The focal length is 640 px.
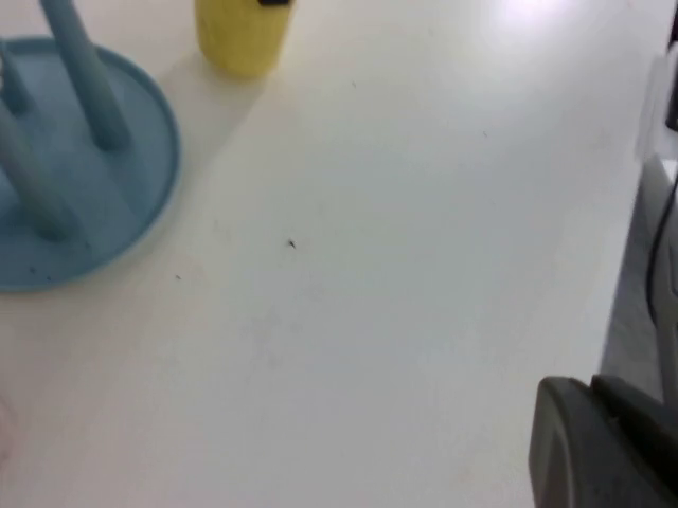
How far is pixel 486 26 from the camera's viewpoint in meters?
0.521

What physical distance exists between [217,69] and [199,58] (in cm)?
1.6

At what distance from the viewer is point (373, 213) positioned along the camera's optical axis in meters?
0.438

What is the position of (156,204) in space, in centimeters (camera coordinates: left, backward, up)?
(11.7, -42.1, 3.8)

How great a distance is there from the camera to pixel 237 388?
0.379 m

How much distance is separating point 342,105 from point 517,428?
0.255 meters

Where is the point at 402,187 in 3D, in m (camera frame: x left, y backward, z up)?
(-0.047, -0.449, 0.053)

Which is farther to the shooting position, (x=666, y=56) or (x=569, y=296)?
(x=666, y=56)

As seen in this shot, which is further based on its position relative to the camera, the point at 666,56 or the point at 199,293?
the point at 666,56

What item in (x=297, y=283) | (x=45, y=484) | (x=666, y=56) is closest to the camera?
(x=45, y=484)

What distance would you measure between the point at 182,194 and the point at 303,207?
0.267 ft

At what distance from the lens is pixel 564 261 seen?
0.437 m

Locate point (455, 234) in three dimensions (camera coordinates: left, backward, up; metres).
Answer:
(-0.082, -0.438, 0.019)

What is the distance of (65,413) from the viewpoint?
365 millimetres

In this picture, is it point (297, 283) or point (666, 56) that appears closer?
point (297, 283)

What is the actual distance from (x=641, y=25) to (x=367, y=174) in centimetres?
28.4

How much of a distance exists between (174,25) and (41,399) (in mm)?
287

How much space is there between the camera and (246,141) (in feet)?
1.482

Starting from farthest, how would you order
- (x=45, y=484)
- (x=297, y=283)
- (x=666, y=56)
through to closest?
(x=666, y=56), (x=297, y=283), (x=45, y=484)

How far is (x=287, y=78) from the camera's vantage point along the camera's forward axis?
47.8 cm

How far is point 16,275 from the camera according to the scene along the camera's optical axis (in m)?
0.392

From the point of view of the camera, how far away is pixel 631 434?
0.092m

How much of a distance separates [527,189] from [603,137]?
8.2 cm
